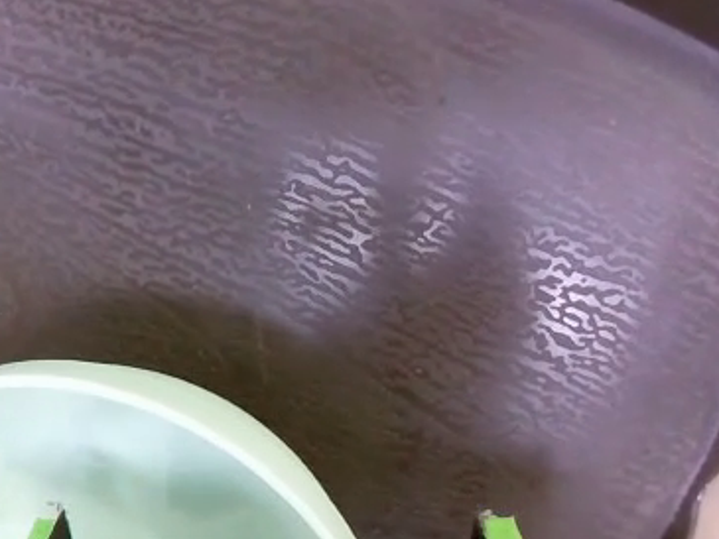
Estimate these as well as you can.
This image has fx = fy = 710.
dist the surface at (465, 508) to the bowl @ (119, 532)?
about 8.3 cm
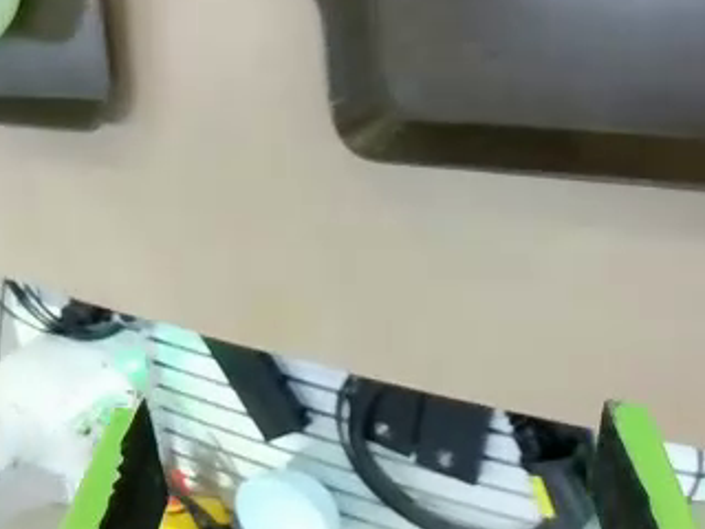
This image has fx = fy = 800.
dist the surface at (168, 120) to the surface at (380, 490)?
about 41.1 cm
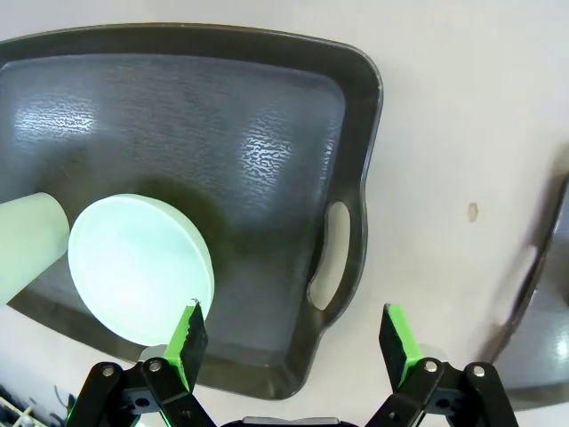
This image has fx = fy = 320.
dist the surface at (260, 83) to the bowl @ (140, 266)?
about 15.3 cm
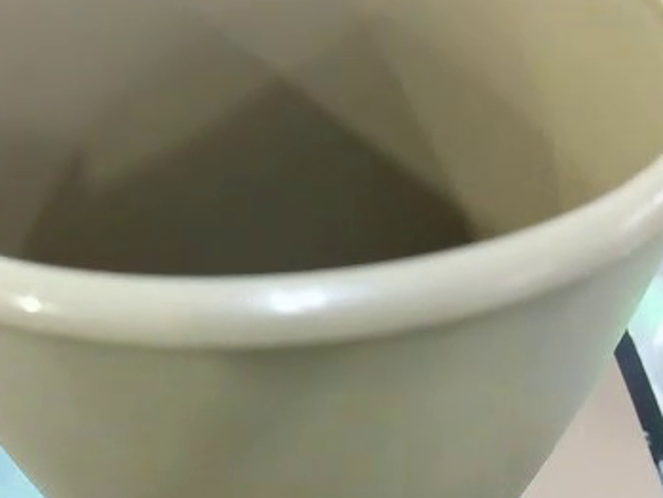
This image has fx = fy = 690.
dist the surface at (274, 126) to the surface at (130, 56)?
about 2.9 cm
